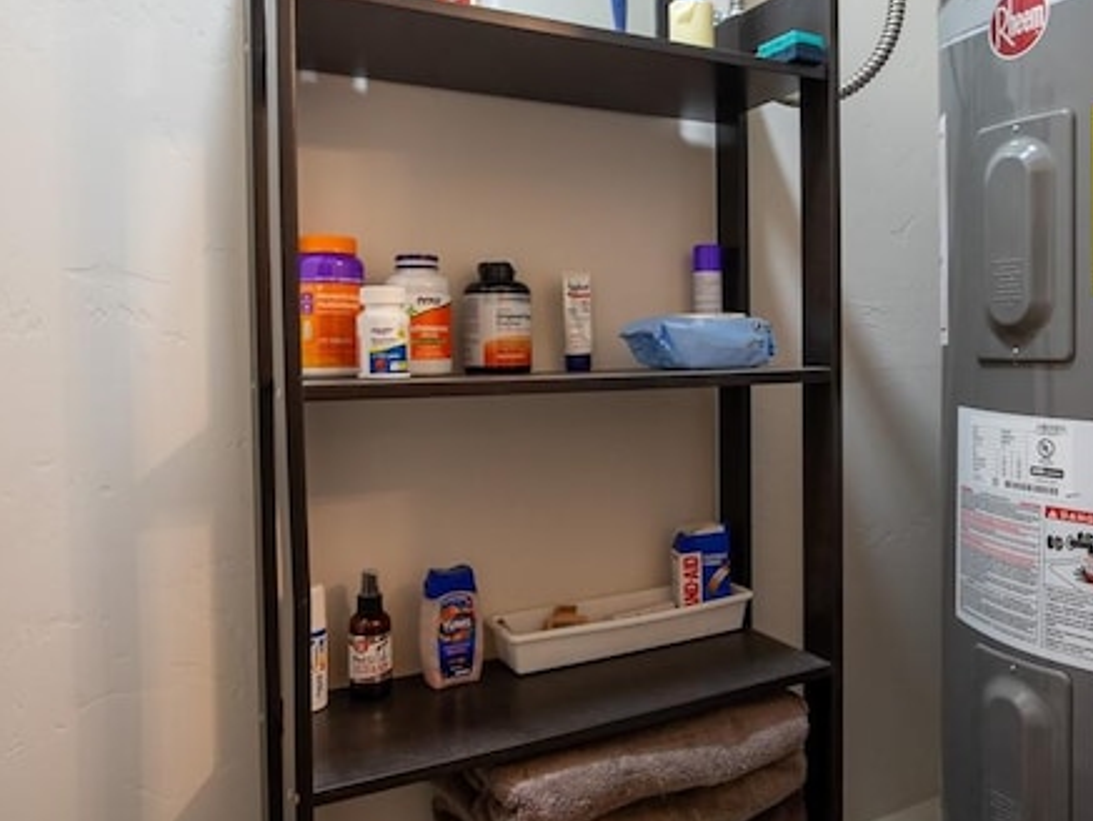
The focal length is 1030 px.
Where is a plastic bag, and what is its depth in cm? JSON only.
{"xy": [701, 341], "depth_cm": 119.8}
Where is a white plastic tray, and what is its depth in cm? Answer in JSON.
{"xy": [611, 629], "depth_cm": 128.8}
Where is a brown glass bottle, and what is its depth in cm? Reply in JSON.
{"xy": [371, 642], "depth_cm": 116.8}
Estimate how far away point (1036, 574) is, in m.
1.014
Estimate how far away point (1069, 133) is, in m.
0.970
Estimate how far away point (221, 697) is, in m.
1.179
